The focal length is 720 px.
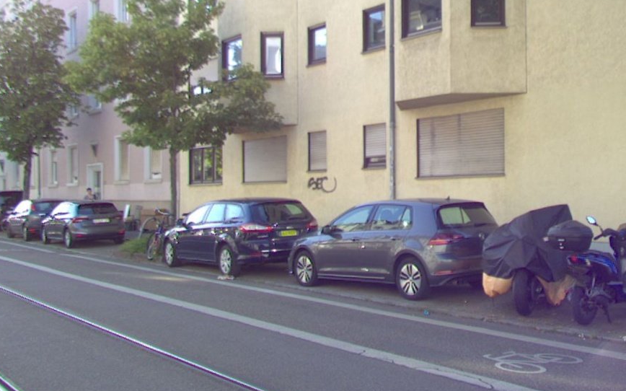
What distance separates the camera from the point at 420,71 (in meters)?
14.0

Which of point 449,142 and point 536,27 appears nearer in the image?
point 536,27

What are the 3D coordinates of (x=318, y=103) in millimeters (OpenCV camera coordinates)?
(180, -2330, 18765)

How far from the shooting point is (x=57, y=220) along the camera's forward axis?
80.8ft

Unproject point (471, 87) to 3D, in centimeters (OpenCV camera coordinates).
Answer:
(297, -196, 1319)

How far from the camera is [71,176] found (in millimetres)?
36945

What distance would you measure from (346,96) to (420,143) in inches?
116

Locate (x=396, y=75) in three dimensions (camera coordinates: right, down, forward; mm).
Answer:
(1901, -2637, 16142)

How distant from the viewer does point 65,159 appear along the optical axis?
36.9m

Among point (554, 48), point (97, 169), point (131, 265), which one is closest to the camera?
point (554, 48)

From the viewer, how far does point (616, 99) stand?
11406 mm

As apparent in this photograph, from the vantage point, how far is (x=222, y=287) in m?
13.1

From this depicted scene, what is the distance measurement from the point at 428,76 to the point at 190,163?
1342 cm

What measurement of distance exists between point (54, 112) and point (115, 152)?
2774 millimetres

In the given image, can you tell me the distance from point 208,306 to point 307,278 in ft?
7.89

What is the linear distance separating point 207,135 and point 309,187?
2.93m

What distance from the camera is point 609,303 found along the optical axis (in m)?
7.56

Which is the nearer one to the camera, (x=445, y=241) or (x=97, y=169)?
(x=445, y=241)

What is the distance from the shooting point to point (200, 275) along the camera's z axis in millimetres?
15400

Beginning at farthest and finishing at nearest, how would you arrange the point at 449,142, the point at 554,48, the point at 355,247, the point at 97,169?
the point at 97,169
the point at 449,142
the point at 554,48
the point at 355,247

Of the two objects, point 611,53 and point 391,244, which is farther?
point 611,53

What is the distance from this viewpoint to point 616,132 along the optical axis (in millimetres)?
11414

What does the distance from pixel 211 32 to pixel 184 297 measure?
1059 centimetres
